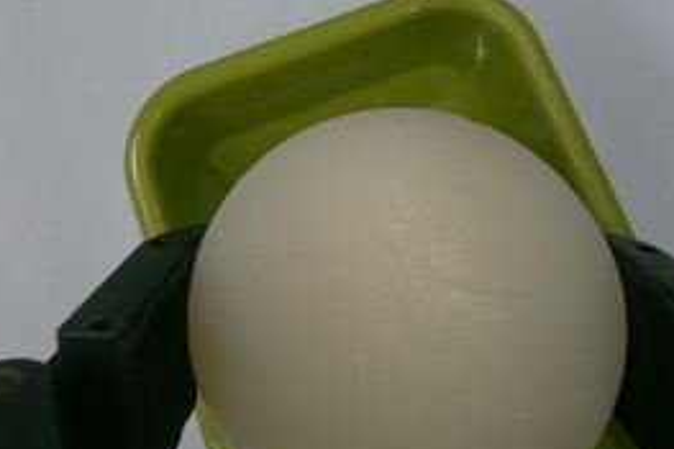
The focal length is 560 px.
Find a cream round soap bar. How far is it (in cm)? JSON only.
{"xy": [408, 309], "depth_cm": 7.0}
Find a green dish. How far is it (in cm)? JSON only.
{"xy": [439, 47], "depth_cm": 12.8}
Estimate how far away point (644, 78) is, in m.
0.151
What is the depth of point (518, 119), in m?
0.122
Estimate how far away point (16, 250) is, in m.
0.152
